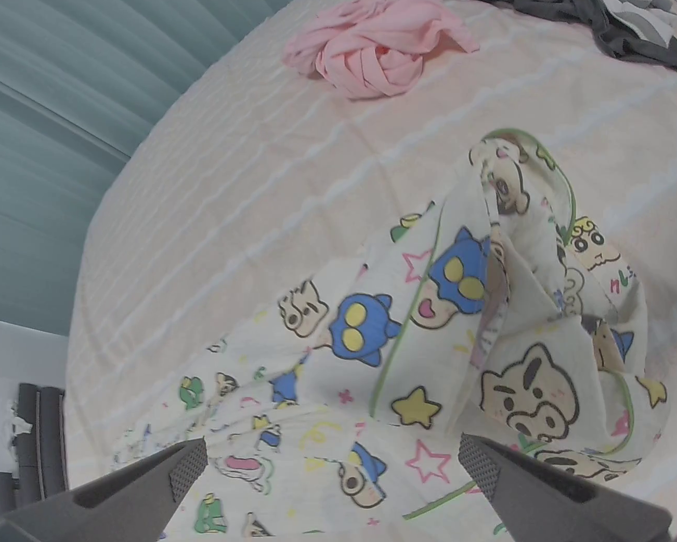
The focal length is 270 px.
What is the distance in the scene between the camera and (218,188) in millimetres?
382

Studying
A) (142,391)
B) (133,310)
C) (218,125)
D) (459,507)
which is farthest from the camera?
(218,125)

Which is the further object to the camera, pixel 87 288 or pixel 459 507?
pixel 87 288

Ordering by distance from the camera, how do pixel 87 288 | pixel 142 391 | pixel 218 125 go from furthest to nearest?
pixel 87 288, pixel 218 125, pixel 142 391

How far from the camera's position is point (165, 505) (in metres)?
0.050

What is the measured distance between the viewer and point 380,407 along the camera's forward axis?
0.125 meters

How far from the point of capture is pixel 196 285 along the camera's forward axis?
0.315m

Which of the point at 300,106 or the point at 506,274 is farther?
the point at 300,106

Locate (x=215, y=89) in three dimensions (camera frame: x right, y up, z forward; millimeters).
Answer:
(-336, 522, 649)

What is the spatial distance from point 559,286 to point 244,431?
0.226 meters

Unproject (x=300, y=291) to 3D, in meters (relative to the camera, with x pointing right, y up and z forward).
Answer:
(-0.031, -0.016, 0.216)

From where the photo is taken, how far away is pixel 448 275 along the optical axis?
136 millimetres

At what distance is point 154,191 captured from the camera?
56.2 cm

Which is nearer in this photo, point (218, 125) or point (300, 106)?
point (300, 106)

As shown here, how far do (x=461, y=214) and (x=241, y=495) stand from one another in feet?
0.880

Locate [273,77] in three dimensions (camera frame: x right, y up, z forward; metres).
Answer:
(-0.120, 0.376, 0.460)

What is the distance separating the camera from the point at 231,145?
1.369 feet

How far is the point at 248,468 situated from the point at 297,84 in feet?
1.672

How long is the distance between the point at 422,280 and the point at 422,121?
6.96 inches

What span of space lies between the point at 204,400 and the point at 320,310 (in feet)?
0.538

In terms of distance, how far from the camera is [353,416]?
14.6 centimetres

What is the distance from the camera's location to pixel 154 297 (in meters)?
0.368

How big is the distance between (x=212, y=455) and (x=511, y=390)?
9.04 inches
